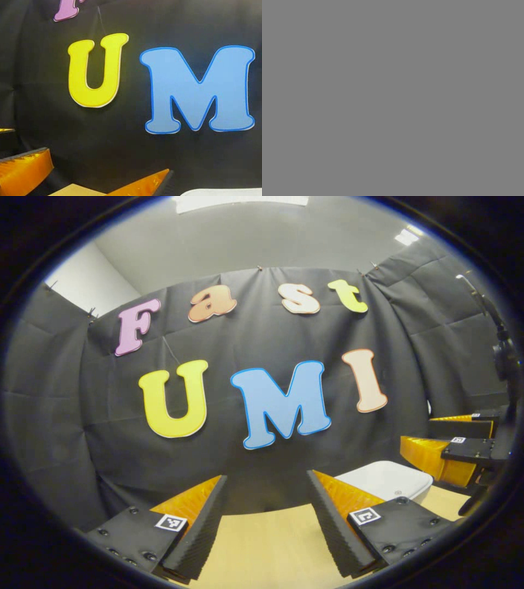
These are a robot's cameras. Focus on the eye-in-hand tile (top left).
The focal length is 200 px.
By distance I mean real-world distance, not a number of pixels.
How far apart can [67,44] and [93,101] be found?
29.7 cm

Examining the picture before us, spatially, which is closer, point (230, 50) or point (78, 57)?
point (230, 50)

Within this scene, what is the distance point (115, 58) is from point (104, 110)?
0.685 ft

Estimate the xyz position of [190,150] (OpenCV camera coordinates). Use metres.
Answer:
(0.177, 0.189, 0.572)

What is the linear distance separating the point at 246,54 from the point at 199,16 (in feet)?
0.700

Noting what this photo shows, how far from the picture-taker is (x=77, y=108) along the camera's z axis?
76.5 centimetres

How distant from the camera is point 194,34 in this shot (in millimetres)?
562

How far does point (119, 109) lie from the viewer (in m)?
0.680

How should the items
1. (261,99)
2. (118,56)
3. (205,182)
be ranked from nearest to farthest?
(261,99), (205,182), (118,56)

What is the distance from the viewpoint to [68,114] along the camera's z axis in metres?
0.785

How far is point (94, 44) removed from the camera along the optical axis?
0.728 m

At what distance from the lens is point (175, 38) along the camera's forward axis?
23.19 inches

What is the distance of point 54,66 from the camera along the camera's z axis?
31.26 inches

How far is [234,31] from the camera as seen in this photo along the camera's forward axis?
0.509 m

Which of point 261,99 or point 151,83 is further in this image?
point 151,83

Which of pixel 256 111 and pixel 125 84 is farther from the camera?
pixel 125 84

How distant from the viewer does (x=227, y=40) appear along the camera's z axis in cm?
51.7

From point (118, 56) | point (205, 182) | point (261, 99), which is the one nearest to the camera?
point (261, 99)

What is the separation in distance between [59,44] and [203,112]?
665mm

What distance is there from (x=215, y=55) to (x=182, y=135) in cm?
30.2

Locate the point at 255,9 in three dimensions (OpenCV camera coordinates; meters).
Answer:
(0.372, -0.341, 0.478)

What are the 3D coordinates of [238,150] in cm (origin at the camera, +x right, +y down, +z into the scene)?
(31.3, 18.9, 50.6)

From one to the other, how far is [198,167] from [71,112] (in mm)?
537
